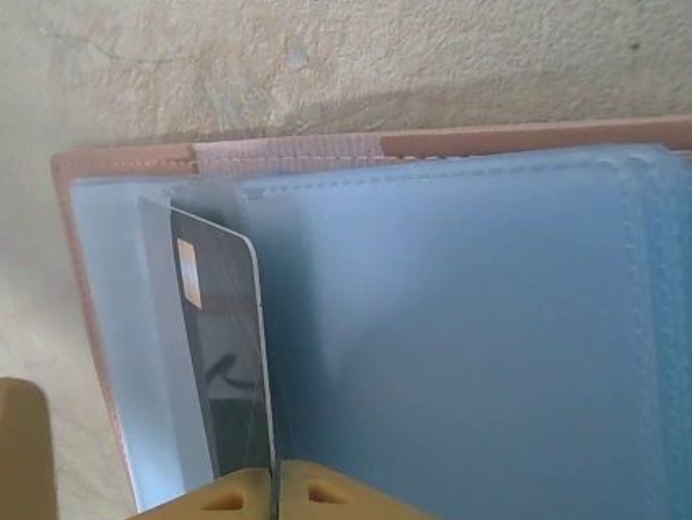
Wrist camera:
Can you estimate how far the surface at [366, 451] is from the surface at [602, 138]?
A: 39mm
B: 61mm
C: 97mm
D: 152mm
B

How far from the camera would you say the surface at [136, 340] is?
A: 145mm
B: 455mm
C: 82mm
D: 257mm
A

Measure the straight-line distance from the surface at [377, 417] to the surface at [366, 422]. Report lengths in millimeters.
3mm

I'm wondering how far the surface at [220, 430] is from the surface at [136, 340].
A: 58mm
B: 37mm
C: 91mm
B

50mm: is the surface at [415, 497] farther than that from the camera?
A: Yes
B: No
A

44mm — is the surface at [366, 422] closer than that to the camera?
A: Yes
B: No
B

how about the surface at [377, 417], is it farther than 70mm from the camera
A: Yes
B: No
A

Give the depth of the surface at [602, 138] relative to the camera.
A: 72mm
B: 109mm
A

